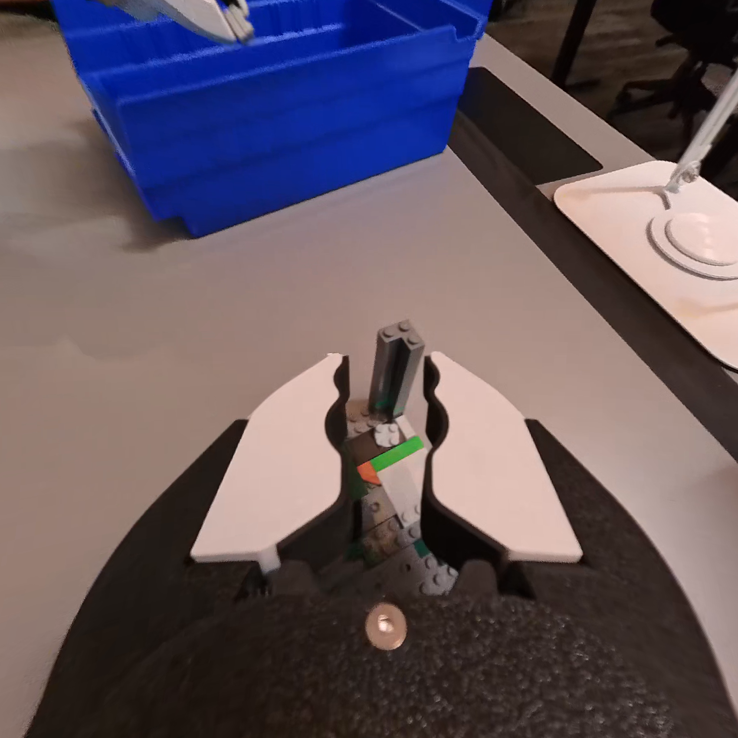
the studded lego model seen at (388,483) range from camera = 0.190 m
measured depth of the matte grey tabletop seen at (196,325) = 0.255 m
the matte grey tabletop seen at (196,325) to the studded lego model seen at (388,483) dist = 0.173 m
true distance the spot at pixel (10,404) to the spot at pixel (102,132) = 0.320 m
which farther the spot at pixel (693,380) or the spot at pixel (102,132) = the spot at pixel (102,132)
the spot at pixel (270,663) depth (from camera) = 0.045 m
the spot at pixel (622,568) distance from viewpoint = 0.057 m
